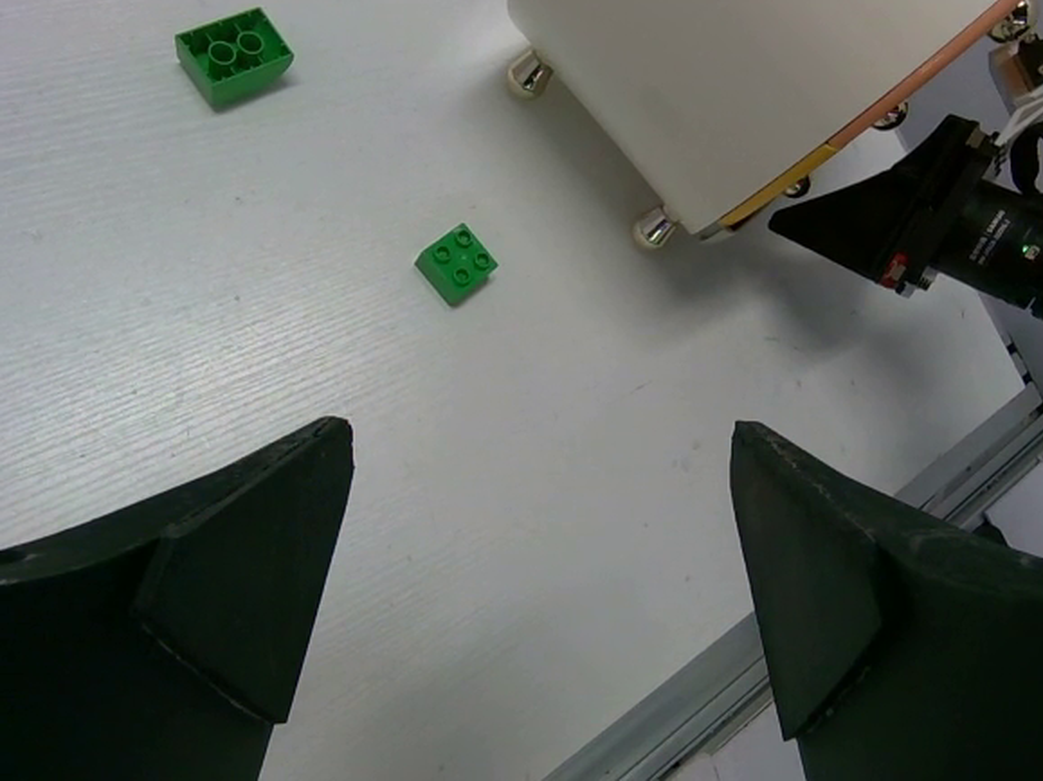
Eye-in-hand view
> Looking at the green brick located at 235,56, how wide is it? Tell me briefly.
Something like 2.0 inches.
